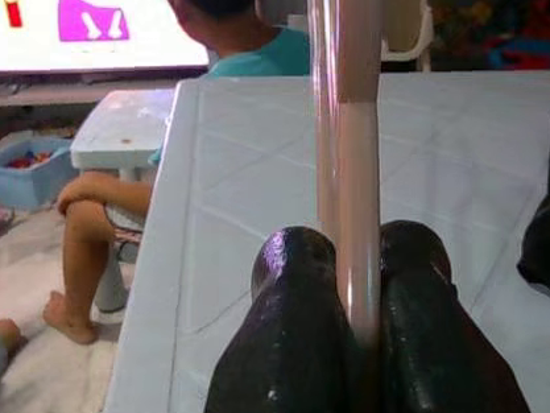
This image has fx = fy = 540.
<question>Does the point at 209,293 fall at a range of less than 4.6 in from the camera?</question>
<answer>No</answer>
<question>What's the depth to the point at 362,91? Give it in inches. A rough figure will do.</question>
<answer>Approx. 3 in</answer>
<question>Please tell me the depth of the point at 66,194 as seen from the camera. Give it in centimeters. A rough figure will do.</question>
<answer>Approx. 115 cm</answer>
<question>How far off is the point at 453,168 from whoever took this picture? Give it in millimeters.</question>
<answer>Approx. 450 mm</answer>
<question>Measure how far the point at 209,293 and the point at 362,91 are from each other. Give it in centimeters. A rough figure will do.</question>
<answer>Approx. 22 cm</answer>
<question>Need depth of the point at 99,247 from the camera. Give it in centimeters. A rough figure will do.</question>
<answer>Approx. 119 cm</answer>
